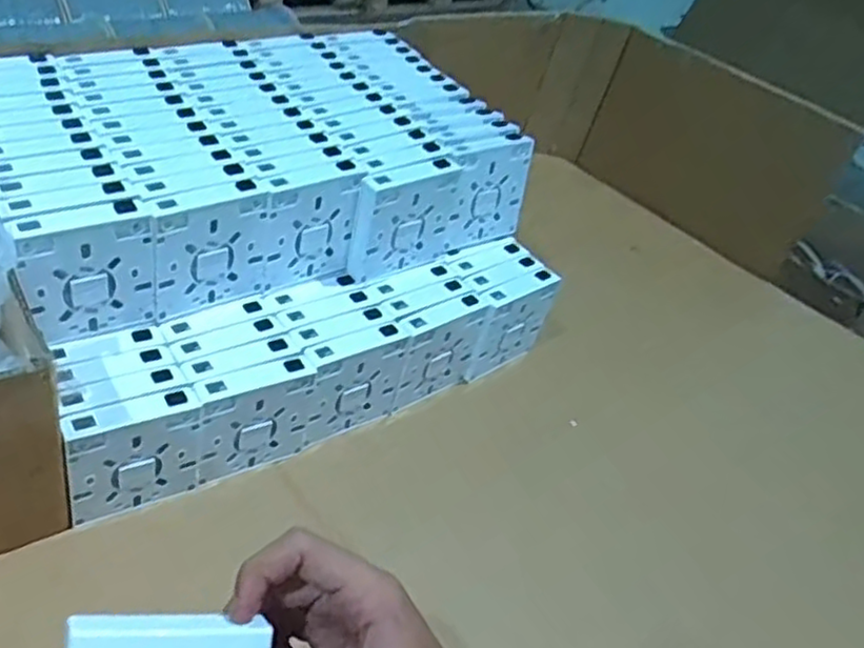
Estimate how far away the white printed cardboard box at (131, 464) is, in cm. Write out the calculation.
Opposite edges: (67, 477), (218, 442)
Actual span ≈ 10.1 cm
Span in the image = √((218 - 67)² + (477 - 442)²) = 155 px
Focal length ≈ 740 px
Depth = focal length × actual span / span in the image = 740 × 10.1 / 155 = 48.2 cm
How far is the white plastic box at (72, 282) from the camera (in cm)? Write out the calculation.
Opposite edges: (14, 272), (155, 247)
Actual span ≈ 9.2 cm
Span in the image = √((155 - 14)² + (272 - 247)²) = 143 px
Depth = focal length × actual span / span in the image = 740 × 9.2 / 143 = 47.6 cm
